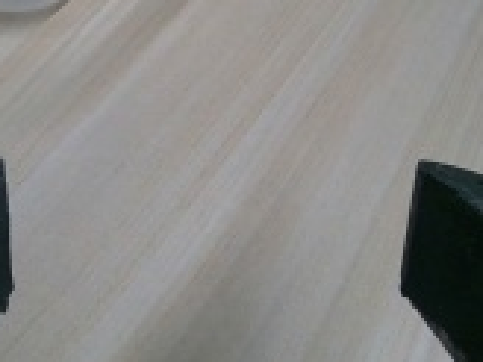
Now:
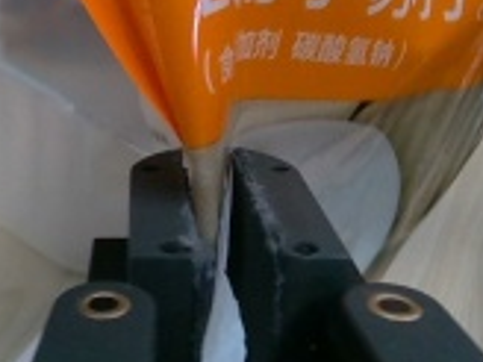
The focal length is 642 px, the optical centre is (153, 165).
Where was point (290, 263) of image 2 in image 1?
on the gripper
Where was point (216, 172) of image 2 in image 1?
moved
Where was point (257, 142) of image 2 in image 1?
out of view
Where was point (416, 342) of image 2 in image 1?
on the gripper
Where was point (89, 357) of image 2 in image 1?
on the gripper
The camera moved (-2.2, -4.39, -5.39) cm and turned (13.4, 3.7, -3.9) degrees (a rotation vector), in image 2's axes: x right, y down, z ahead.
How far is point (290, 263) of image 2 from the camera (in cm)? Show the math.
In image 1: it moves with the camera, so can't triangulate
Depth by eye ~ 7.6 cm
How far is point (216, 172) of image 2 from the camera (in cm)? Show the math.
In image 1: it moved, so can't triangulate
Depth by eye ~ 9.8 cm
